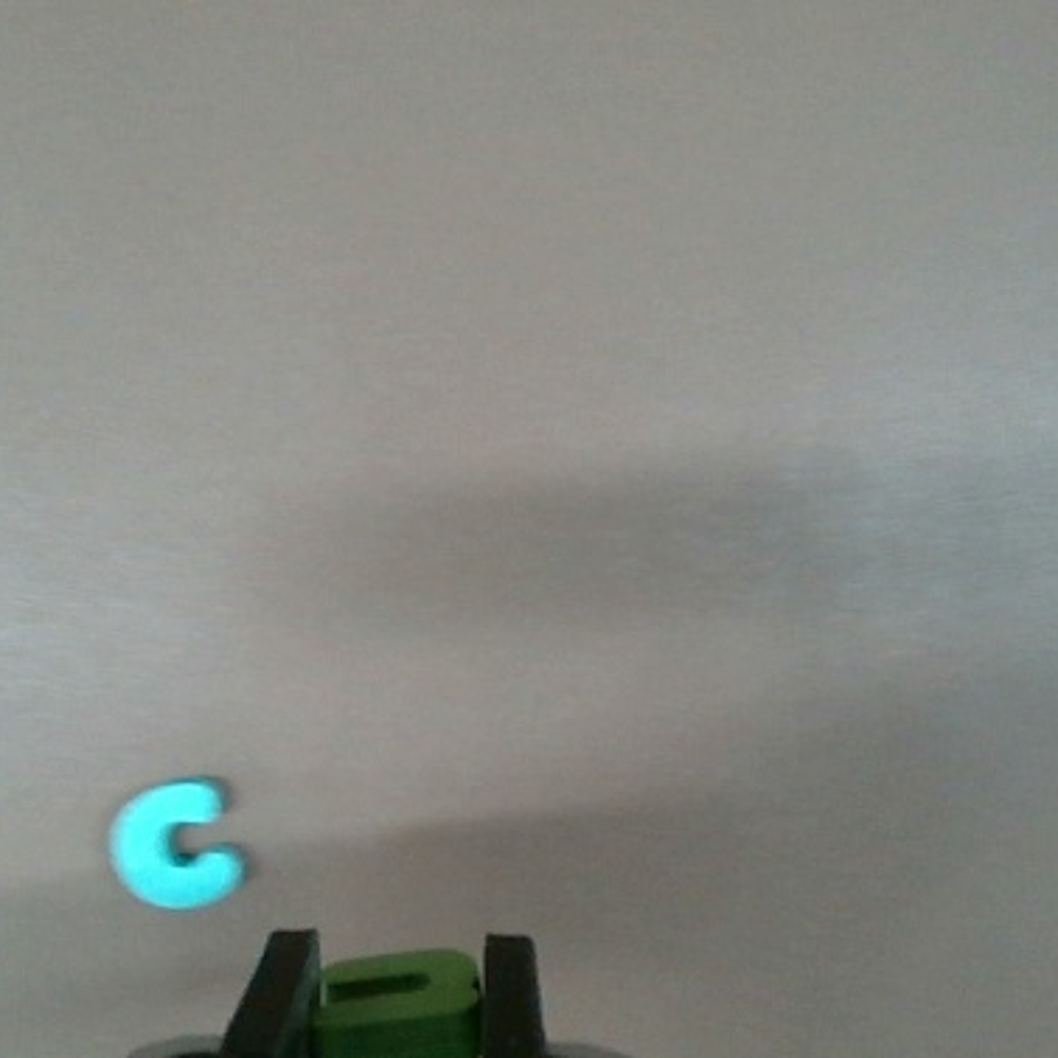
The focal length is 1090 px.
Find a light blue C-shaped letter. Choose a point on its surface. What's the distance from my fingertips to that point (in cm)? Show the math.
Where the fingertips would meet: pixel (398, 1029), depth ≈ 16.4 cm
Light blue C-shaped letter: pixel (161, 848), depth ≈ 21.4 cm
Ahead = object depth - fingertip depth = 21.4 - 16.4 = 5.0 cm
Right of the fingertips ≈ -5.0 cm
Down from the fingertips ≈ -1.7 cm
Straight-line distance = √(ahead² + right² + down²) = √(5.0² + (-5.0)² + (-1.7)²) = 7.3 cm
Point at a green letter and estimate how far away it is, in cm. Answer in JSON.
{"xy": [394, 1011], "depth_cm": 14.9}
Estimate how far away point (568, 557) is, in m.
0.227
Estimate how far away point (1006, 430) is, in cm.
23.6
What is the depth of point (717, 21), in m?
0.227
